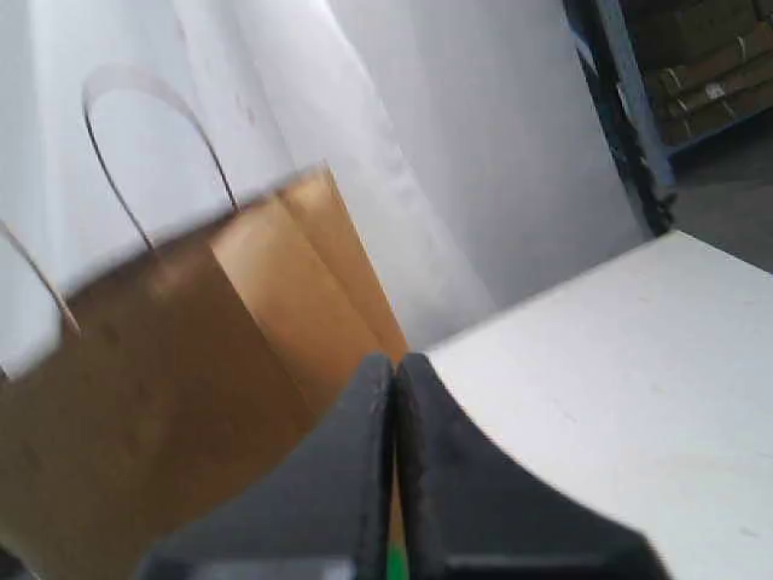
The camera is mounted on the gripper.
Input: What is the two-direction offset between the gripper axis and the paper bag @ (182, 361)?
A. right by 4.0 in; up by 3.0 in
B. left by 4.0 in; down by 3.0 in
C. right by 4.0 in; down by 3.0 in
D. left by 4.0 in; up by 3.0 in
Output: B
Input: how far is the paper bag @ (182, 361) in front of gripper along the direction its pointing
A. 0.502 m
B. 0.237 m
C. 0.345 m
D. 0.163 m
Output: D
